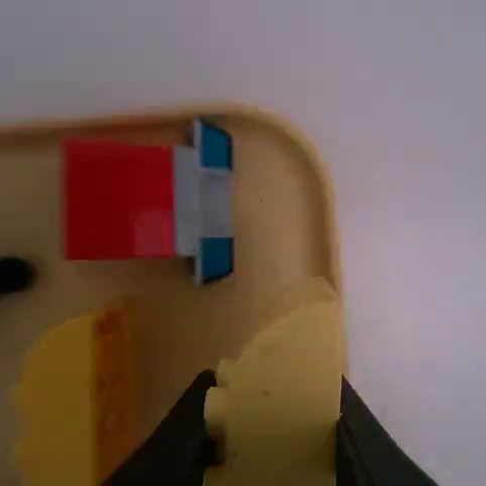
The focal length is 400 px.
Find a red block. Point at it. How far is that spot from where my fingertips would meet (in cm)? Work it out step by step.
Where the fingertips would meet: at (268, 390), depth: about 9.5 cm
Red block: at (119, 215), depth: about 10.8 cm
Ahead = object depth - fingertip depth = 10.8 - 9.5 = 1.3 cm
Right of the fingertips: about -4.1 cm
Down from the fingertips: about -4.3 cm
Total distance = sqrt(ahead^2 + right^2 + down^2) = sqrt(1.3^2 + (-4.1)^2 + (-4.3)^2) = 6.1 cm
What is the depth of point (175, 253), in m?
0.12
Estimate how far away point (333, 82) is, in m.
0.14
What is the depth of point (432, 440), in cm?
14.0
